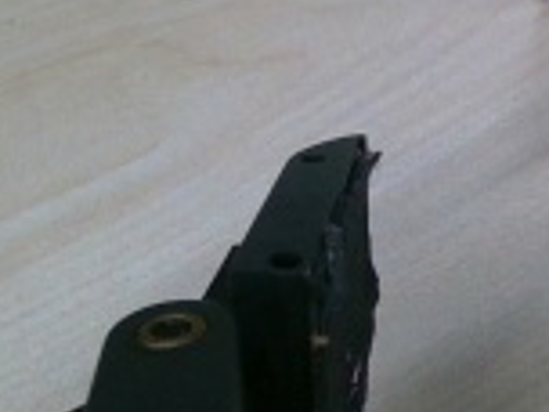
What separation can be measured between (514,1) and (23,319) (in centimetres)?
11.9

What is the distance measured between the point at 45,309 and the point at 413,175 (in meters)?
0.07

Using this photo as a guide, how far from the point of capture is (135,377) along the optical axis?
69 mm

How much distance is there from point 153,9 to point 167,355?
0.425 ft

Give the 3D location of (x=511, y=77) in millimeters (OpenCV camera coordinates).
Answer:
(50, -27, 160)

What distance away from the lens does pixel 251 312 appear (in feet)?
0.25

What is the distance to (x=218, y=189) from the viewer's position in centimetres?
16.3

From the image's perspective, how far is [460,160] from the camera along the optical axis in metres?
0.15

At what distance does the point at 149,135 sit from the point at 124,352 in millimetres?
104

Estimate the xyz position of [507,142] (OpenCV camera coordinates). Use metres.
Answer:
(0.047, -0.013, 0.154)

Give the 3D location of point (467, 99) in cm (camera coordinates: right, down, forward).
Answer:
(4.0, -2.2, 16.0)

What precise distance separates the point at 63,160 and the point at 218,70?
0.04m

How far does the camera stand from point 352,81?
16.7 centimetres

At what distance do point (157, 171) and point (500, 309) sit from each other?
0.244ft

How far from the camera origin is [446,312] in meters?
0.14

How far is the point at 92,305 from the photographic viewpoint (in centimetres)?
15.9

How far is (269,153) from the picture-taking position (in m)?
0.16

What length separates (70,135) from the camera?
176 millimetres
